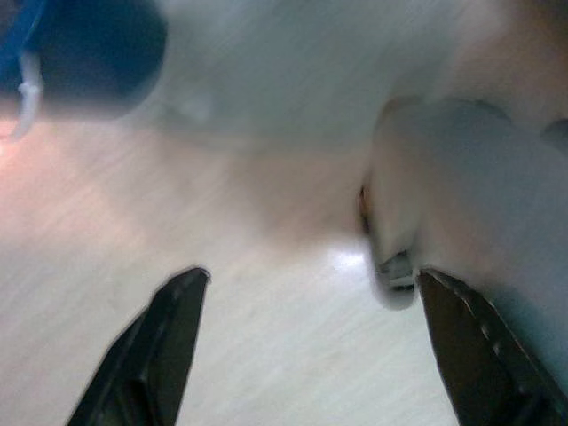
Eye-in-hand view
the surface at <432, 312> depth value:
10 centimetres
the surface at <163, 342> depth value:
8 centimetres
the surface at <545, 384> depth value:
7 centimetres
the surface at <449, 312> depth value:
9 centimetres
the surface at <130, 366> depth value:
7 centimetres
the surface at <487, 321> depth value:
8 centimetres
